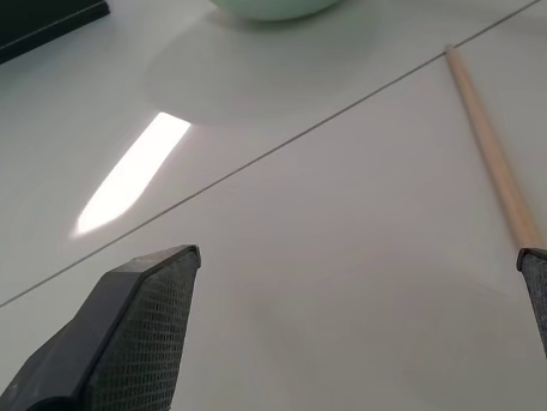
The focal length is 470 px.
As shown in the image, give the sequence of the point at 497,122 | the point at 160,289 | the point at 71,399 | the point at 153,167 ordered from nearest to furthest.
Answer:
the point at 71,399 → the point at 160,289 → the point at 497,122 → the point at 153,167

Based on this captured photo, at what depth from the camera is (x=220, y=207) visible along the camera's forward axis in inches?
8.17

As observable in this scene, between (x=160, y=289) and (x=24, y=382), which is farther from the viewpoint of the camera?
(x=160, y=289)

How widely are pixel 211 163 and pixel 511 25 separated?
0.168m

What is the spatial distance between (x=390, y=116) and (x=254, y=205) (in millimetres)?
75

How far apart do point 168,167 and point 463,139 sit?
13.8cm

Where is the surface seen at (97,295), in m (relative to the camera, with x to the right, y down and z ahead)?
(-0.026, 0.014, 0.073)

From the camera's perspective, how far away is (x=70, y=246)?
0.219 metres

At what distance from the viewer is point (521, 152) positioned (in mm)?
177

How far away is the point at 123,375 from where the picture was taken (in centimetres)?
6.6

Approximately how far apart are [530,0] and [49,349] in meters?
0.280

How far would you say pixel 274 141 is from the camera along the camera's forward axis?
0.227 meters

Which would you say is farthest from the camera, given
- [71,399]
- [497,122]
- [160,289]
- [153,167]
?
[153,167]

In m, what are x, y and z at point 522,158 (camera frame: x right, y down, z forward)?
(0.096, -0.018, 0.175)

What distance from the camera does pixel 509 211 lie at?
6.29 inches

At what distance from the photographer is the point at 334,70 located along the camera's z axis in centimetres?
25.3

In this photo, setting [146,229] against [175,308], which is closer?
[175,308]

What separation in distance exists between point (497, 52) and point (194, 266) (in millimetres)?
197

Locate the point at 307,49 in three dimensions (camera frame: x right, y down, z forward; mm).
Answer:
(19, -89, 275)

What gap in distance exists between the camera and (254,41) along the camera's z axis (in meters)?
0.297

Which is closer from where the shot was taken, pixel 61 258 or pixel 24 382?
pixel 24 382

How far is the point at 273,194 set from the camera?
203mm
